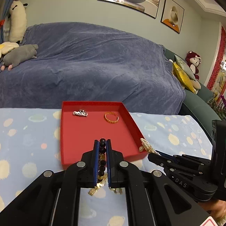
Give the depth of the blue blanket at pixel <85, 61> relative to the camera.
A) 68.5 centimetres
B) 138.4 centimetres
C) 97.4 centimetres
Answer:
C) 97.4 centimetres
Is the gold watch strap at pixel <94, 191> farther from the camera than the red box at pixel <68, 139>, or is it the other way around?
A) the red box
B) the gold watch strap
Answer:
A) the red box
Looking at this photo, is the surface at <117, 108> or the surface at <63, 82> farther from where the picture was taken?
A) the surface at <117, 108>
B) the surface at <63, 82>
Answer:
B) the surface at <63, 82>
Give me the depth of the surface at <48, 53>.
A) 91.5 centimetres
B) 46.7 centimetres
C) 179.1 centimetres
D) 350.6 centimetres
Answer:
A) 91.5 centimetres
